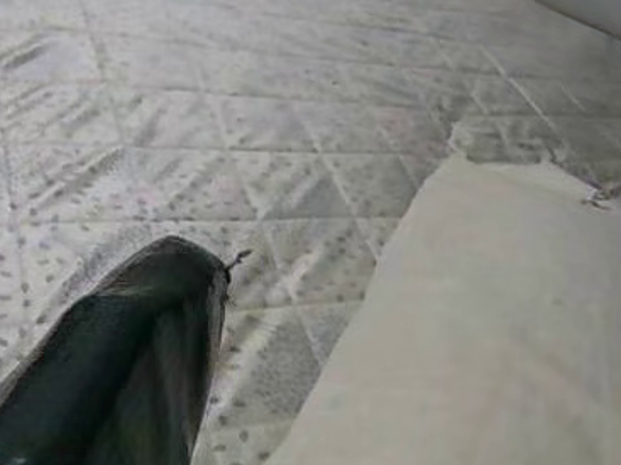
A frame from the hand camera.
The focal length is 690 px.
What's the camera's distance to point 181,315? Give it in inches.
About 3.2 in.

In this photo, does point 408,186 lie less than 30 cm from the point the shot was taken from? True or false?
False.

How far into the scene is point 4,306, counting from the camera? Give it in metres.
About 0.503 m.

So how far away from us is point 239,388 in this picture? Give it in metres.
About 0.499 m.

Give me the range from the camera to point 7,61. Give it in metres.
About 0.707 m.

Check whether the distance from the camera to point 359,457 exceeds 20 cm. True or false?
True.

